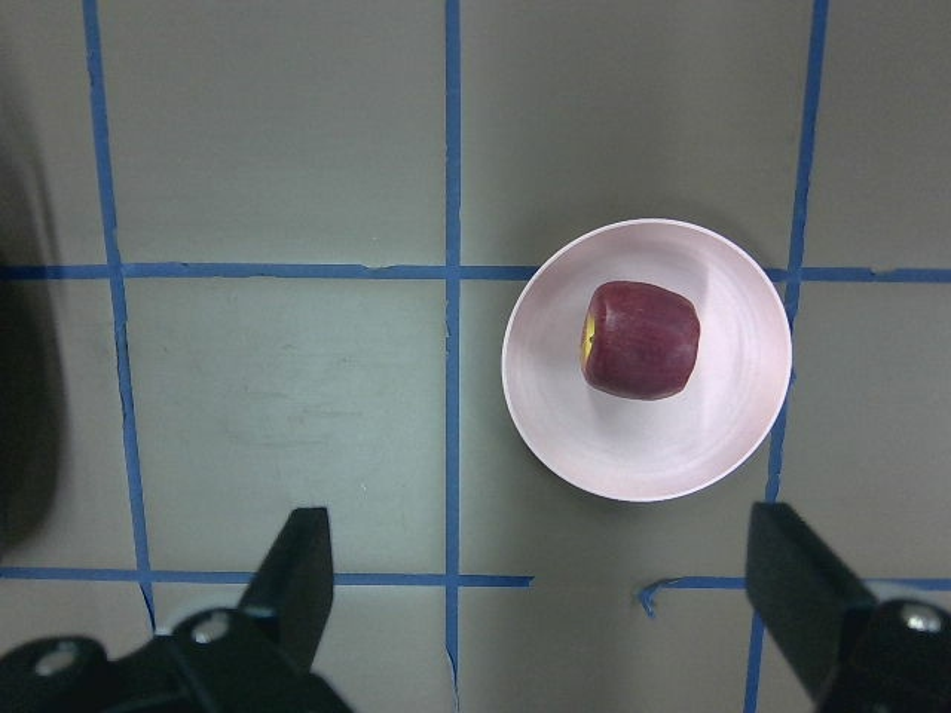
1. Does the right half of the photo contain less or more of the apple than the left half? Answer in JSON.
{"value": "more"}
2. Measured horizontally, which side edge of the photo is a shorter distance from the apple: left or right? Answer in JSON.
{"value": "right"}
